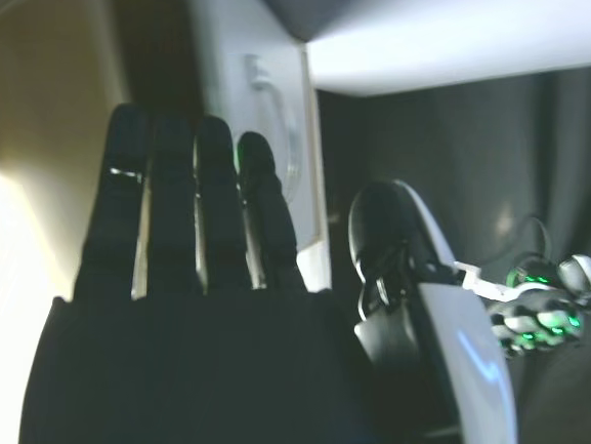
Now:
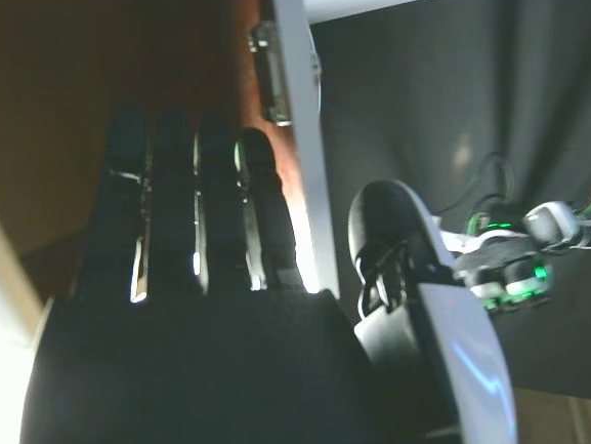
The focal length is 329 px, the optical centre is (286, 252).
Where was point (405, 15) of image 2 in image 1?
[452, 93]
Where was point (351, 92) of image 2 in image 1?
[399, 155]
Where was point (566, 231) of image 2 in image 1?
out of view
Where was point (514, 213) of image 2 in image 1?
[552, 271]
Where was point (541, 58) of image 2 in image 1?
[579, 136]
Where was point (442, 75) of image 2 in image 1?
[485, 145]
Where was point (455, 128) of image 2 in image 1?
[496, 193]
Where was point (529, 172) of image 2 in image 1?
[568, 239]
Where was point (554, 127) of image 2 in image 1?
out of view
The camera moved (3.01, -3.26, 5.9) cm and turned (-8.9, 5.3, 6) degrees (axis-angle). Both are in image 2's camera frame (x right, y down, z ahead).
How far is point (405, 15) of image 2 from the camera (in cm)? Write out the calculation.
Same point in image 1: (452, 93)
Lens distortion: too large to triangulate
Depth by eye ≈ 66.7 cm
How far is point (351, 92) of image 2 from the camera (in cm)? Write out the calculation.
Same point in image 1: (399, 155)
Lens distortion: small
With the camera's turn undone = (399, 155) rotated by (8.9, -5.3, -6) degrees = (358, 89)
Disparity in x = 358 − 351 = 7 px, too small to triangulate
Depth by eye ≈ 77.8 cm
